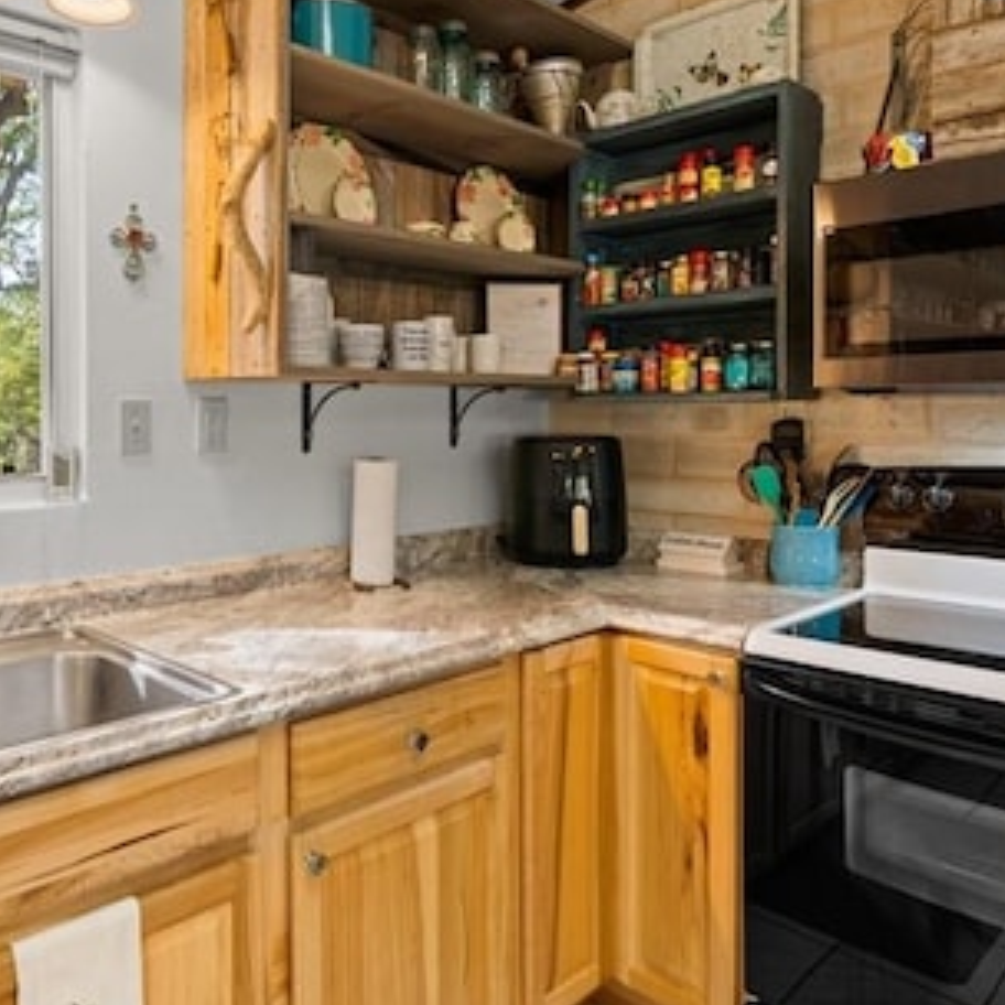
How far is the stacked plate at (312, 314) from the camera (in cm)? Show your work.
Opposite edges: (310, 273), (310, 369)
Physical size ~ 18.6 cm
Apparent size = 369 - 273 = 96 px
Focal length ~ 960 px
Distance = focal length * physical size / apparent size = 960 * 18.6 / 96 = 186.0 cm
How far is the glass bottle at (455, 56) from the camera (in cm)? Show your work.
Opposite edges: (455, 19), (457, 100)
Physical size ~ 18.3 cm
Apparent size = sqrt((457 - 455)**2 + (100 - 19)**2) = 81 px
Distance = focal length * physical size / apparent size = 960 * 18.3 / 81 = 216.9 cm
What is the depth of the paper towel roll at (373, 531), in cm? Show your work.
Opposite edges: (375, 457), (372, 589)
Physical size ~ 29.0 cm
Apparent size = sqrt((375 - 372)**2 + (589 - 457)**2) = 132 px
Distance = focal length * physical size / apparent size = 960 * 29.0 / 132 = 210.9 cm
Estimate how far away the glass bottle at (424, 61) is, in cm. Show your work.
Opposite edges: (426, 23), (426, 89)
Physical size ~ 14.8 cm
Apparent size = 89 - 23 = 66 px
Distance = focal length * physical size / apparent size = 960 * 14.8 / 66 = 215.3 cm
